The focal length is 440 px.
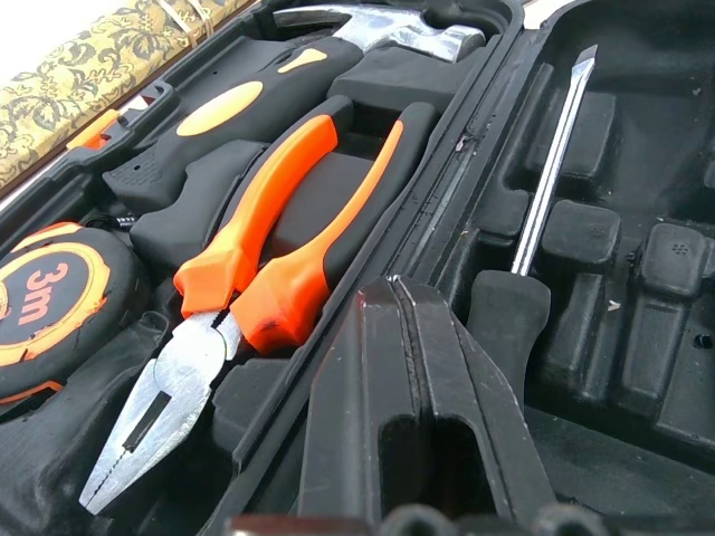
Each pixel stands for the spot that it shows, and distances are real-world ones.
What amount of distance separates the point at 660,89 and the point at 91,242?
20.7 centimetres

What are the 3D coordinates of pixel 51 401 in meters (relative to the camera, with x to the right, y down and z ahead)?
(-0.077, 0.033, 0.110)

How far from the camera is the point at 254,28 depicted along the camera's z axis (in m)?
0.217

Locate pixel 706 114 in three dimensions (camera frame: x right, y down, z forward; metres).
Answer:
(0.115, -0.052, 0.143)

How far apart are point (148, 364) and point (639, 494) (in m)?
0.116

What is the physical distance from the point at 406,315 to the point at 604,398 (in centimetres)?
5.3

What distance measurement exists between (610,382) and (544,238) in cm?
3.8

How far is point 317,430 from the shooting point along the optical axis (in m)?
0.058

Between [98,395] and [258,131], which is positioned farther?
[258,131]

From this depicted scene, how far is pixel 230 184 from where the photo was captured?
0.148m

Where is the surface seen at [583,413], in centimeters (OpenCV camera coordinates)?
(5.2, 3.3, 10.0)

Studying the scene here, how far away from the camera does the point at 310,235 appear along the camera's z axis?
13.5cm

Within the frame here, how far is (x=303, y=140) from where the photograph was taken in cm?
15.4

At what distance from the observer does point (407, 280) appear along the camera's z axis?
0.318 feet

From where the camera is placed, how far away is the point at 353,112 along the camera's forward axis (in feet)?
0.557

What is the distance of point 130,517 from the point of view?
0.314 feet

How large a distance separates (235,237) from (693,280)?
117mm

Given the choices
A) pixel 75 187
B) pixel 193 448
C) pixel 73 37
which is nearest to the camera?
pixel 193 448

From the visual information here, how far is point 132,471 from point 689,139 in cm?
18.4

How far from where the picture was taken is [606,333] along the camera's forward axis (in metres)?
0.102

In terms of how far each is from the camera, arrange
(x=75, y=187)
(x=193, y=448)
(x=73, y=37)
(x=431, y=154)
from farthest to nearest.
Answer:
(x=73, y=37)
(x=75, y=187)
(x=431, y=154)
(x=193, y=448)

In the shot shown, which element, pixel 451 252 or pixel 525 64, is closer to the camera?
pixel 451 252
